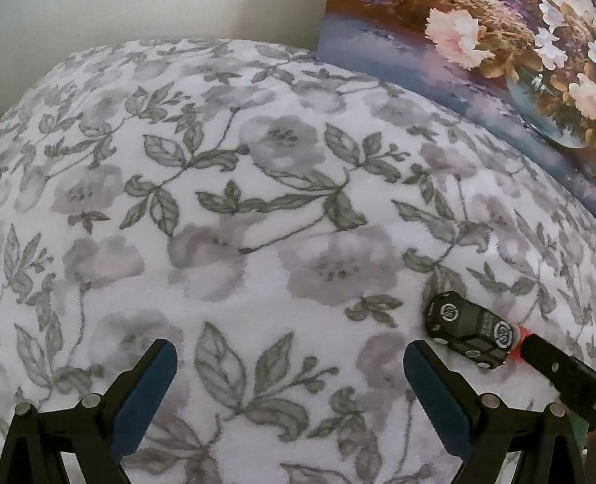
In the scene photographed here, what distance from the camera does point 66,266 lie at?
144 mm

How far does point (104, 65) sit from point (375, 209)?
16.35 inches

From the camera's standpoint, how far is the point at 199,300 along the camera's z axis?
144 millimetres

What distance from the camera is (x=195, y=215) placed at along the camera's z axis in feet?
0.571

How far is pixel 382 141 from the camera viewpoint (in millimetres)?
227

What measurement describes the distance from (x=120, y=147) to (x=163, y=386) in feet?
0.677

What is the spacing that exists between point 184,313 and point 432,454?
17.6 cm

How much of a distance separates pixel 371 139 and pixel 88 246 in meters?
0.239

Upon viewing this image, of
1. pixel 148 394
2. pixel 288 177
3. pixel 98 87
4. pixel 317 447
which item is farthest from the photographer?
pixel 98 87

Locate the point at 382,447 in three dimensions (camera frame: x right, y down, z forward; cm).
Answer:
(5.0, 11.6, 12.2)

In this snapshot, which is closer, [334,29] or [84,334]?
[84,334]

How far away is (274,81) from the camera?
0.254m

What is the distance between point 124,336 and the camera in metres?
0.130

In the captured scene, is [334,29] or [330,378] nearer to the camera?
[330,378]

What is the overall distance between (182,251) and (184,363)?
0.068 m

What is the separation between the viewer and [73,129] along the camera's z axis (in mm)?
206

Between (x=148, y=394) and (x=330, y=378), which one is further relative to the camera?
(x=330, y=378)

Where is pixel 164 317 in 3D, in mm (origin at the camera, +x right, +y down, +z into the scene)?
(-74, 41, 138)

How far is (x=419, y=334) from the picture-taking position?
0.155 metres

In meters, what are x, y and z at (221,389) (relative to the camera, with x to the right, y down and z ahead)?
(-0.040, 0.078, 0.129)

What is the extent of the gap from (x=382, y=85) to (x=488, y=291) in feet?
0.807

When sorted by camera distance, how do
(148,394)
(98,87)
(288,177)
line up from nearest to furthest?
1. (148,394)
2. (288,177)
3. (98,87)

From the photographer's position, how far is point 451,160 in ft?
0.760
